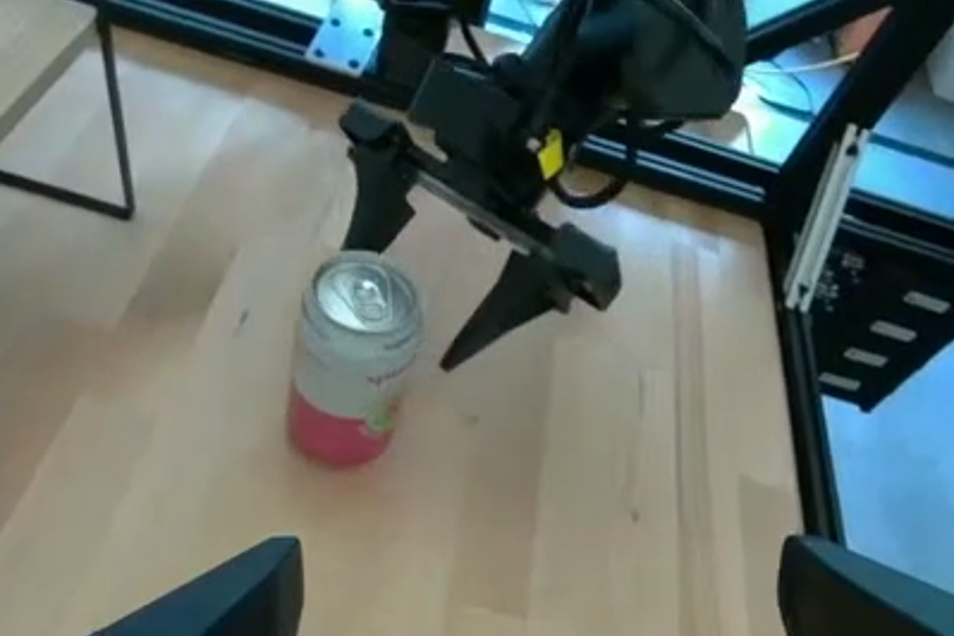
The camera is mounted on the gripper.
In this image, how far are the gripper's fingertips from the can located at x=355, y=355 in inches? Answer in a sentence. The gap is 11.4 in.
